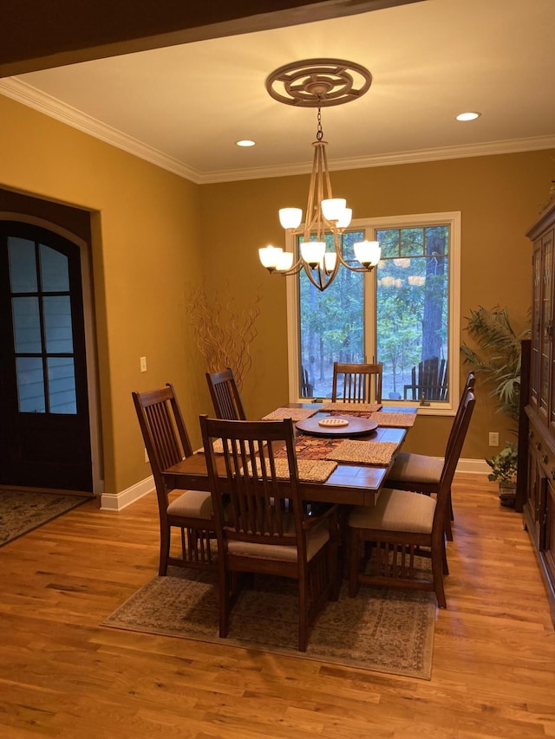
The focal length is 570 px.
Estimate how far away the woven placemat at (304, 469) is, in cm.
247.7
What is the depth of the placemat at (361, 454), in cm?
275.8
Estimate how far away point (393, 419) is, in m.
3.488
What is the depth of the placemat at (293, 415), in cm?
377.1
